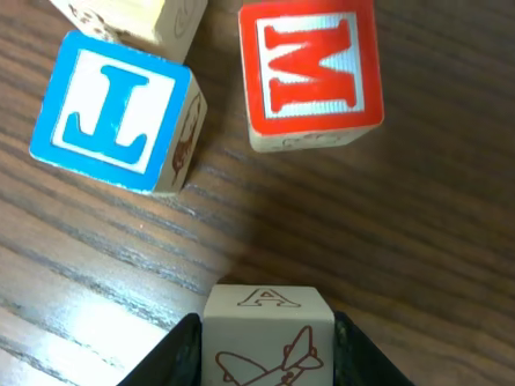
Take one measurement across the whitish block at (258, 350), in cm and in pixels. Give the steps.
Real size: about 2.9 cm
Opposite edges: (203, 350), (332, 350)
Size in the image = 332 - 203 = 129 px
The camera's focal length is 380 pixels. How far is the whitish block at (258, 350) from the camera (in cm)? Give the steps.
Depth = focal length * real size / size in the image = 380 * 2.9 / 129 = 8.5 cm
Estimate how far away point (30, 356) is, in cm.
11.4
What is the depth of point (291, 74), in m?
0.083
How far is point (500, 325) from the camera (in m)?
0.117
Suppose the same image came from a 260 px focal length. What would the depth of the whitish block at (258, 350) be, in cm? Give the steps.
Depth = focal length * real size / size in the image = 260 * 2.9 / 129 = 5.8 cm
